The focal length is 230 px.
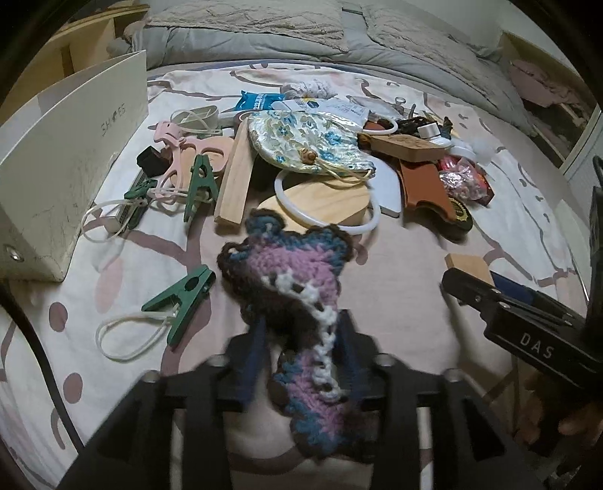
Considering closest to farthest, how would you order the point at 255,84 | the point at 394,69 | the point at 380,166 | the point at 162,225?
the point at 162,225
the point at 380,166
the point at 255,84
the point at 394,69

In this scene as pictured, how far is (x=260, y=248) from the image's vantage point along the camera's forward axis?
103mm

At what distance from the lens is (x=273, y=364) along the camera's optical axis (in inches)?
4.56

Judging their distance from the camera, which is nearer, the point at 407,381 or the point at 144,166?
the point at 407,381

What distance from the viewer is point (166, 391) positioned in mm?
63

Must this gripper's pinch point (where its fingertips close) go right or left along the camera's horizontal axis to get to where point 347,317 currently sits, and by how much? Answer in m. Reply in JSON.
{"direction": "right", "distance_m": 0.023}

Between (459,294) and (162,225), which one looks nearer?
(459,294)

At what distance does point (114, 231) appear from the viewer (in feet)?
0.469

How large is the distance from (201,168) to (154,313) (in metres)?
0.106

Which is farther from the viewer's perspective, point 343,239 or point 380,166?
point 380,166

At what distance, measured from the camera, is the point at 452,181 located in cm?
20.0

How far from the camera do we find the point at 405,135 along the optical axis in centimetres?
24.0

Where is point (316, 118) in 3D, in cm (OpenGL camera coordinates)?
(1.7, 13.5, -19.4)

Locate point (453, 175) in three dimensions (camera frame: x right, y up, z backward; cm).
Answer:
(17.0, 9.2, -20.2)

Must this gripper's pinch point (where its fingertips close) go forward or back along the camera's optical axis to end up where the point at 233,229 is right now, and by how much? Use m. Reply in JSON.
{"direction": "forward", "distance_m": 0.029}

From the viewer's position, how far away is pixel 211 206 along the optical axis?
0.552ft

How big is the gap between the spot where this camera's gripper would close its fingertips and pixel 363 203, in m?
0.091

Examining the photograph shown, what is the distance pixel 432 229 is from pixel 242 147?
0.173 meters

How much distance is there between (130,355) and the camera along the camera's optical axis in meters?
0.102

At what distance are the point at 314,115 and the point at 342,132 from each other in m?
0.032

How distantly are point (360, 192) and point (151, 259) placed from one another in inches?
6.21

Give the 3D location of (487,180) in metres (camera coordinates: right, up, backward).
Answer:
(0.297, 0.124, -0.259)

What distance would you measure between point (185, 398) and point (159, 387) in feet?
0.034

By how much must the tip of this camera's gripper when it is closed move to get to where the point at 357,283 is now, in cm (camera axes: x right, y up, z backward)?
(3.8, 1.9, -1.6)

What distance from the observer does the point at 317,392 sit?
0.094 metres

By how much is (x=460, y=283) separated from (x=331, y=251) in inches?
3.94

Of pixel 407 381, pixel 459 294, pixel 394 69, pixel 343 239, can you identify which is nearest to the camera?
pixel 407 381
